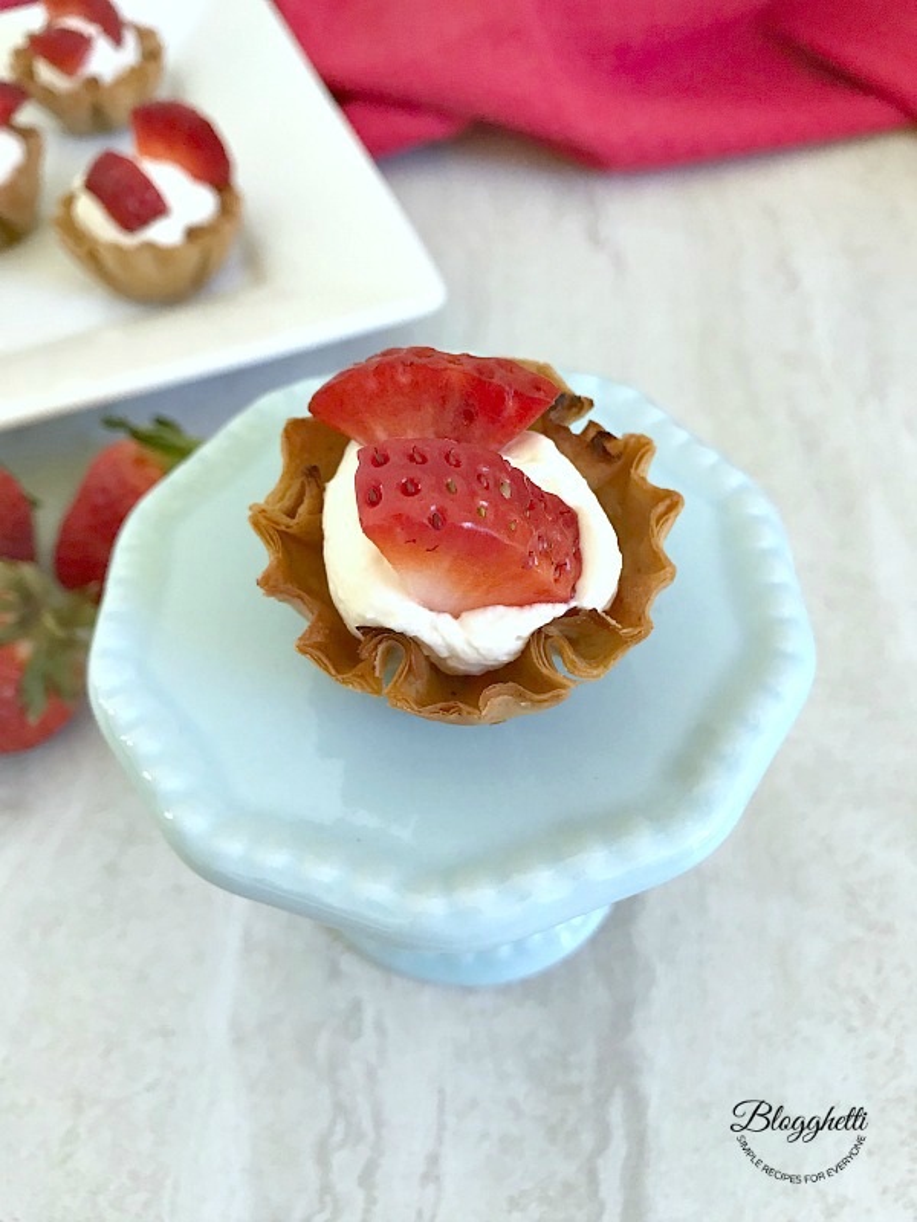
> Checking: how far is the light blue ceramic dish from my camera right now? Roughly is fine.
170mm.
> Checking: how far is the whole strawberry near (113, 497) from my camera right now? Roughly is fine.
239mm.
> Checking: how far is the point at (697, 562) from my camera right now? Roughly is fine.
187mm.
> Checking: how far is the strawberry slice near (434, 397) from my camera right now? Roughly is fine.
172mm.
> Checking: how far is the dessert on plate near (462, 535) from my camera right now? Roughly is fine.
160mm.
> Checking: how far is the mini cheesecake cup on plate near (544, 648) from my camera right now? Roughly is fine.
169mm.
> What's the distance to the point at (476, 318) from the camera position? Roughly is fine.
298mm.
